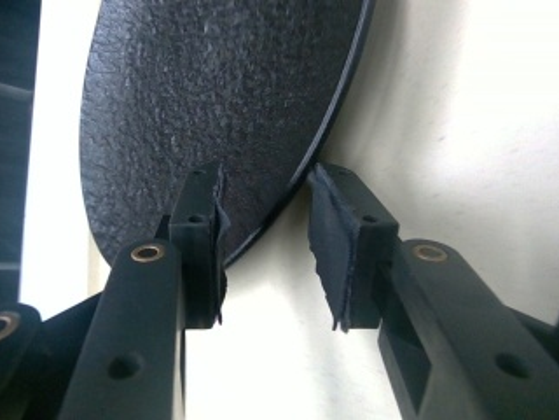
nearer of the spot at pixel x=317, y=308 and the plate near x=222, y=97 ... the spot at pixel x=317, y=308
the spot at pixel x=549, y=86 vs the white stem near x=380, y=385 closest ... no white stem in this image
